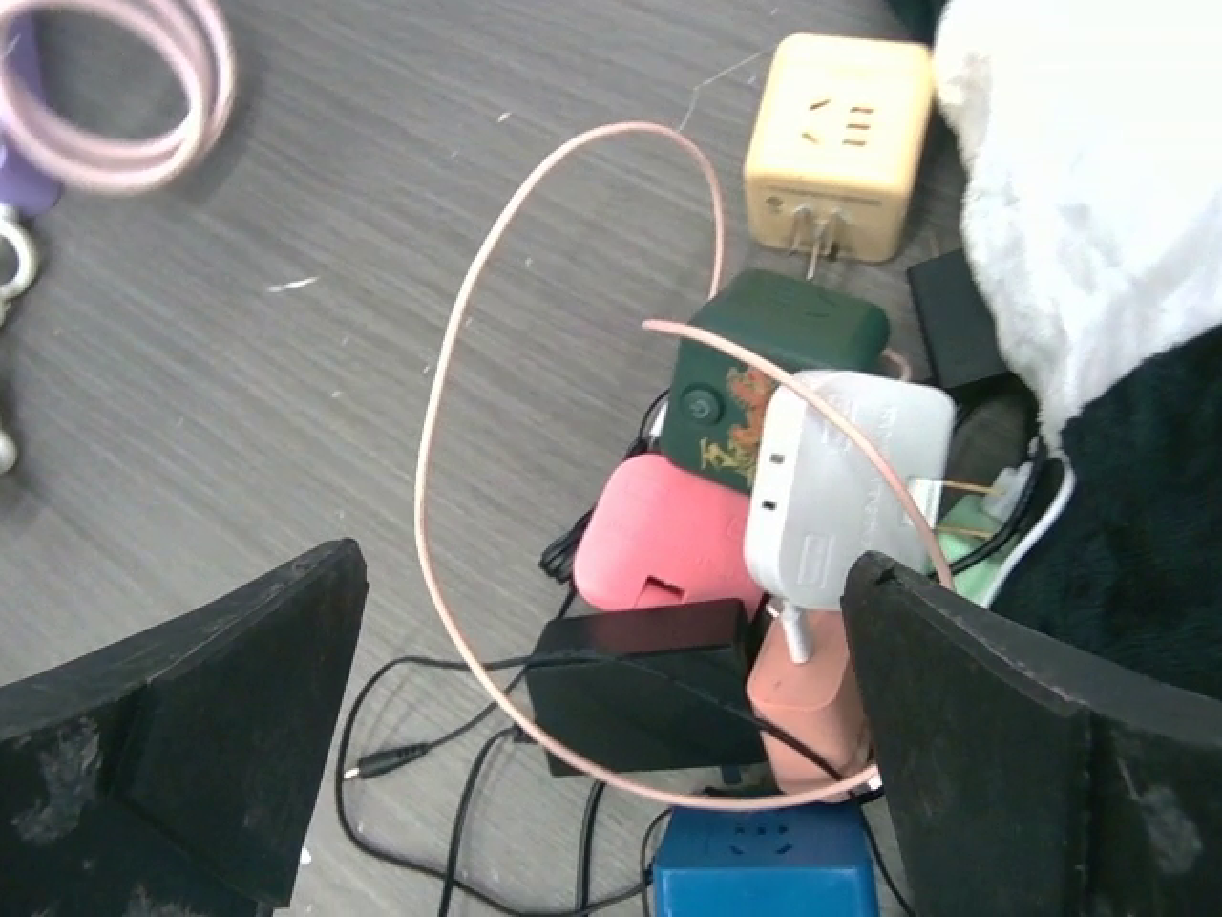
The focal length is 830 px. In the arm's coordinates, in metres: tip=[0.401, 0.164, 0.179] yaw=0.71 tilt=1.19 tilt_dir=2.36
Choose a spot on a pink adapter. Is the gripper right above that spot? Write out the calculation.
Pink adapter: pixel (663, 543)
Where the gripper would land: (670, 635)
Error right in the image ≈ -0.005 m
Error up in the image ≈ 0.033 m
Image right, in the arm's axes = (cos(yaw), sin(yaw)) = (cos(0.71), sin(0.71)) = (0.758, 0.652)
Image up, in the arm's axes = (-sin(yaw), cos(yaw)) = (-0.652, 0.758)
Move = error right × image right + error up × image up = -0.005 × (0.758, 0.652) + 0.033 × (-0.652, 0.758) = (-0.025, 0.022) m
Target = tip + move = (0.401, 0.164) + (-0.025, 0.022) = (0.376, 0.186) m
Length of the move = √((-0.025)² + 0.022²) = 0.033 m
Lined up (within 0.02 m)? 0.033 ≥ 0.02, so no
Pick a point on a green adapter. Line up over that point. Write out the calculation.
Green adapter: pixel (808, 325)
Where the gripper would land: (670, 635)
Error right in the image ≈ 0.046 m
Error up in the image ≈ 0.092 m
Image right, in the arm's axes = (cos(yaw), sin(yaw)) = (cos(0.71), sin(0.71)) = (0.758, 0.652)
Image up, in the arm's axes = (-sin(yaw), cos(yaw)) = (-0.652, 0.758)
Move = error right × image right + error up × image up = 0.046 × (0.758, 0.652) + 0.092 × (-0.652, 0.758) = (-0.025, 0.100) m
Target = tip + move = (0.401, 0.164) + (-0.025, 0.100) = (0.376, 0.264) m
Length of the move = √((-0.025)² + 0.100²) = 0.103 m
Lined up before moving (within 0.02 m)? 0.103 ≥ 0.02, so no
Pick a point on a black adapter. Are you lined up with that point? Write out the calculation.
Black adapter: pixel (640, 679)
Where the gripper would land: (670, 635)
Error right in the image ≈ -0.010 m
Error up in the image ≈ -0.013 m
Image right, in the arm's axes = (cos(yaw), sin(yaw)) = (cos(0.71), sin(0.71)) = (0.758, 0.652)
Image up, in the arm's axes = (-sin(yaw), cos(yaw)) = (-0.652, 0.758)
Move = error right × image right + error up × image up = -0.010 × (0.758, 0.652) + (-0.013) × (-0.652, 0.758) = (0.001, -0.016) m
Target = tip + move = (0.401, 0.164) + (0.001, -0.016) = (0.402, 0.148) m
Length of the move = √(0.001² + (-0.016)²) = 0.016 m
Lined up (within 0.02 m)? 0.016 < 0.02, so yes
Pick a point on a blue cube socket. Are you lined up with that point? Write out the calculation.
Blue cube socket: pixel (747, 864)
Where the gripper would land: (670, 635)
Error right in the image ≈ 0.020 m
Error up in the image ≈ -0.062 m
Image right, in the arm's axes = (cos(yaw), sin(yaw)) = (cos(0.71), sin(0.71)) = (0.758, 0.652)
Image up, in the arm's axes = (-sin(yaw), cos(yaw)) = (-0.652, 0.758)
Move = error right × image right + error up × image up = 0.020 × (0.758, 0.652) + (-0.062) × (-0.652, 0.758) = (0.056, -0.034) m
Target = tip + move = (0.401, 0.164) + (0.056, -0.034) = (0.457, 0.130) m
Length of the move = √(0.056² + (-0.034)²) = 0.066 m
Lined up (within 0.02 m)? 0.066 ≥ 0.02, so no
